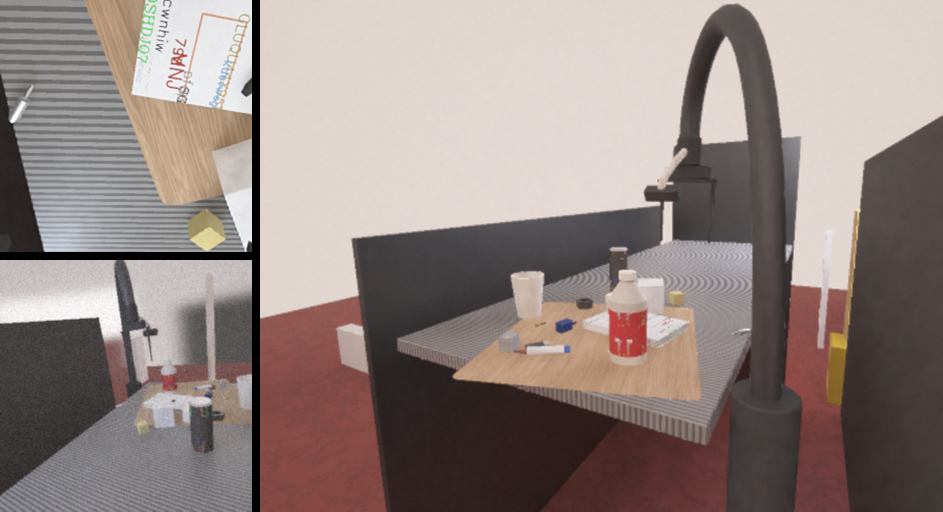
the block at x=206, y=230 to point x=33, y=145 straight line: 21 cm.
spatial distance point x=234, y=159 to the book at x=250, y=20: 13 cm.
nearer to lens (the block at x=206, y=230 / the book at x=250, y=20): The book.
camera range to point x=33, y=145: 34 cm.
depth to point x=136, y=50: 28 cm.
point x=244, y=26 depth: 25 cm.
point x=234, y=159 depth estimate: 30 cm.
